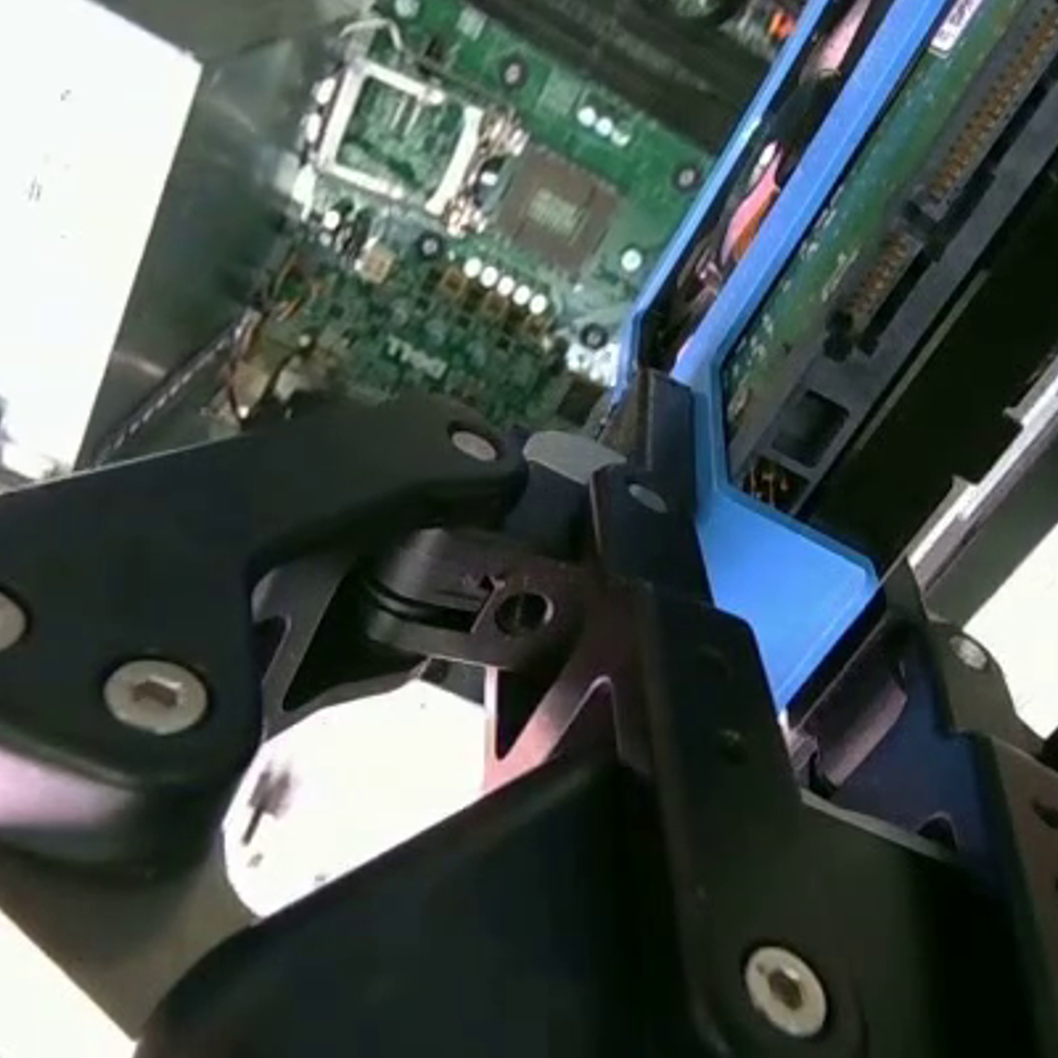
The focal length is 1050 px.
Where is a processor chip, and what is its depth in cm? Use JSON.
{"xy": [559, 210], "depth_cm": 41.0}
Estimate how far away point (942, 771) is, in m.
0.104
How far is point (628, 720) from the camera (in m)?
0.085
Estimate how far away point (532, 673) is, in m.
0.110
